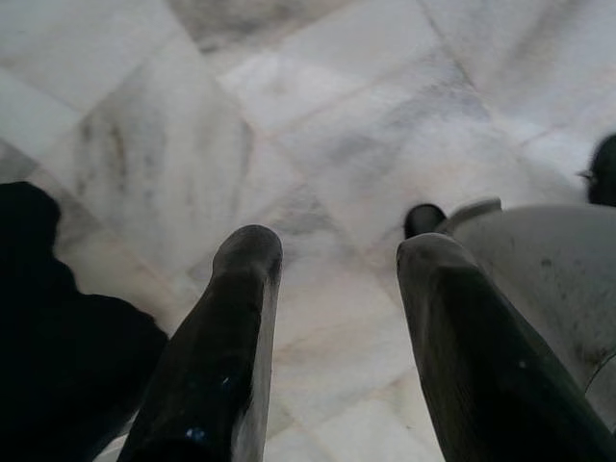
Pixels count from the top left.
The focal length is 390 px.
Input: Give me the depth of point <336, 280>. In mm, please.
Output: About 623 mm.
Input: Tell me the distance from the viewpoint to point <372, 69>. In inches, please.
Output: About 22.4 in.
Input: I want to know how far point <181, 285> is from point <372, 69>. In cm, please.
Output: About 45.7 cm.
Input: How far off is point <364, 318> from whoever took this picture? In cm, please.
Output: About 62.5 cm.
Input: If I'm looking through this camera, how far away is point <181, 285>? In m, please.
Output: About 0.660 m.
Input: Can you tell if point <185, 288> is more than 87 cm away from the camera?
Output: Nope.
